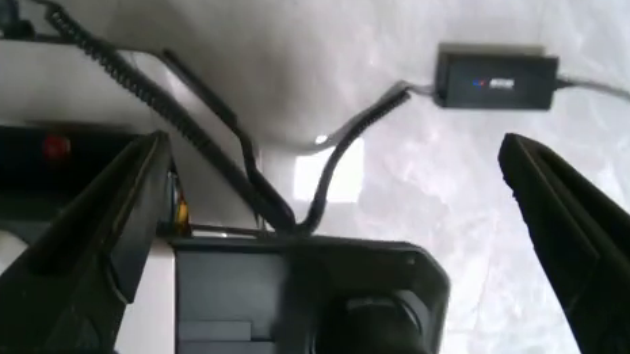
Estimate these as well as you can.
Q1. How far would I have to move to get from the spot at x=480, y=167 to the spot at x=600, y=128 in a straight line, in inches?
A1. My estimate is 9.2 inches.

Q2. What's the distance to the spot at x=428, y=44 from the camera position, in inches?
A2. I'd estimate 29.5 inches.

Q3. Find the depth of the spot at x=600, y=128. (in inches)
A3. Estimated at 32.0 inches.

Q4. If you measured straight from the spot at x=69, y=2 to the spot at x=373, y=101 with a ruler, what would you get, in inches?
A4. I'd say 20.5 inches.

